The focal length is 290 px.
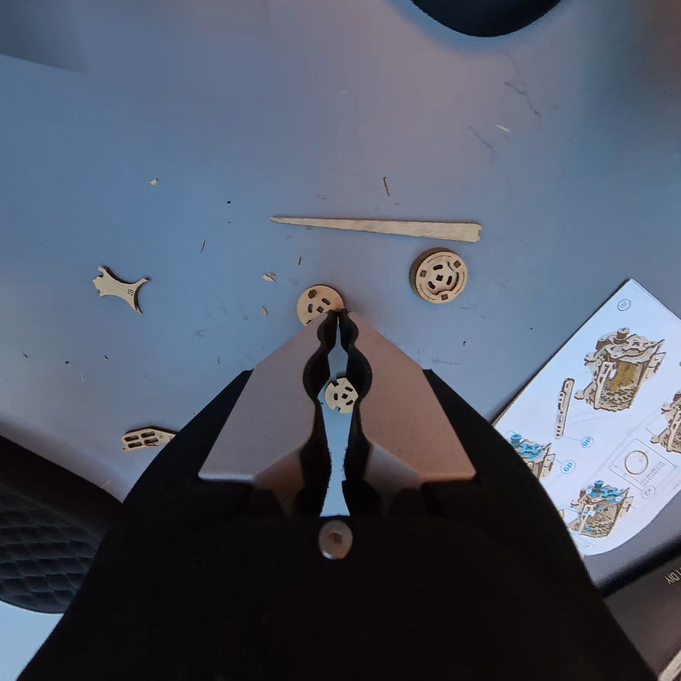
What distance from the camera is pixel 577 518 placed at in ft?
0.656

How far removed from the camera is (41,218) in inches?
5.61

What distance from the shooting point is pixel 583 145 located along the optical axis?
0.433 ft

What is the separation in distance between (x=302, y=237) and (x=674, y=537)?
339mm

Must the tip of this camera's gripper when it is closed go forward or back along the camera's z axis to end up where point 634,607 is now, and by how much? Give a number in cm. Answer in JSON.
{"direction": "forward", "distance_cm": 5.3}

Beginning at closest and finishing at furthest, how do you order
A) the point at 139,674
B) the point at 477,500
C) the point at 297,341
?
the point at 139,674
the point at 477,500
the point at 297,341

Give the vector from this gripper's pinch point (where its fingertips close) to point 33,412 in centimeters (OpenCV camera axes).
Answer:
(-19.1, 5.8, 2.6)

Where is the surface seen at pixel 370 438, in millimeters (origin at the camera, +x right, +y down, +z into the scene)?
(8, 25, 72)

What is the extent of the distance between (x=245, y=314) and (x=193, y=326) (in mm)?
31

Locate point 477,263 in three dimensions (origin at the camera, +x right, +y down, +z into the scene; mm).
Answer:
(72, -41, 149)

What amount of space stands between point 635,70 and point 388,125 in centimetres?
10.7

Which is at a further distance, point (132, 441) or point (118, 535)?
point (132, 441)

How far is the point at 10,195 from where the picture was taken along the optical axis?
139 mm

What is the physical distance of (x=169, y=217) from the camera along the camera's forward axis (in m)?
0.143

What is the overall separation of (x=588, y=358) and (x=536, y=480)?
14.5 centimetres

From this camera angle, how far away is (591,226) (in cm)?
14.3

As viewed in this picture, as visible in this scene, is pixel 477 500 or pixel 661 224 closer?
pixel 477 500

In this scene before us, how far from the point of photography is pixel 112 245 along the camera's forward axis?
0.147 metres

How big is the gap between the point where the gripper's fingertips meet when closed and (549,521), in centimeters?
11.7

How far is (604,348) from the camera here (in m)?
0.164

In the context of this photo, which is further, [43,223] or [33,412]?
[33,412]

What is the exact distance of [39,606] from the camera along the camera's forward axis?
211mm

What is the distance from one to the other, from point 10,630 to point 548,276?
49.9 cm

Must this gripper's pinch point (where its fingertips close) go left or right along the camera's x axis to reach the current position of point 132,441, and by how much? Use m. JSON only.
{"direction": "left", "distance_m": 0.131}

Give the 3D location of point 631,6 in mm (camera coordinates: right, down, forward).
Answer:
(118, -135, 116)

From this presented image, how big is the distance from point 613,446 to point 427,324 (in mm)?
150

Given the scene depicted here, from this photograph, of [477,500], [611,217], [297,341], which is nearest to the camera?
[477,500]
